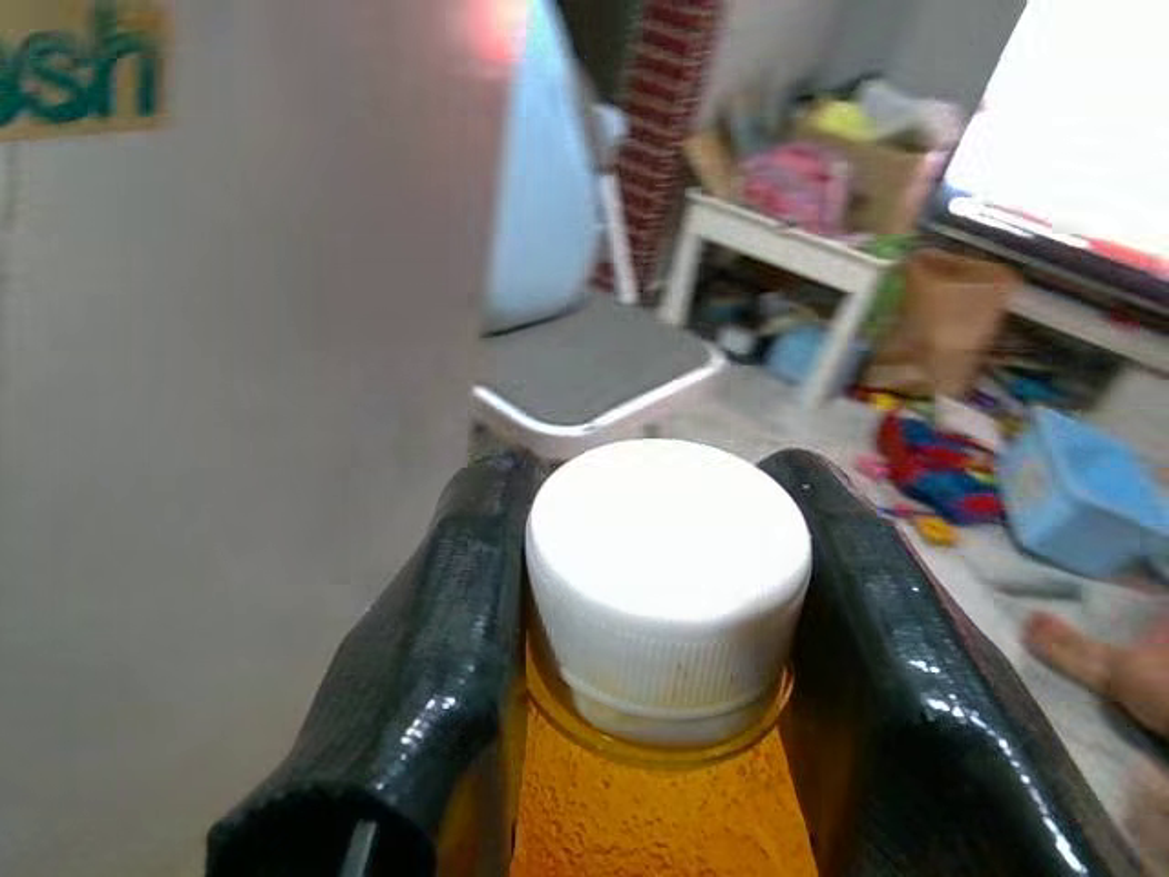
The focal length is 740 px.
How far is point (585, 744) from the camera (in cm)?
7.3
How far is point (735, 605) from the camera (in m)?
0.064
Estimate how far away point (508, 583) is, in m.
0.067
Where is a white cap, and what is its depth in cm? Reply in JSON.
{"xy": [671, 552], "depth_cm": 6.9}
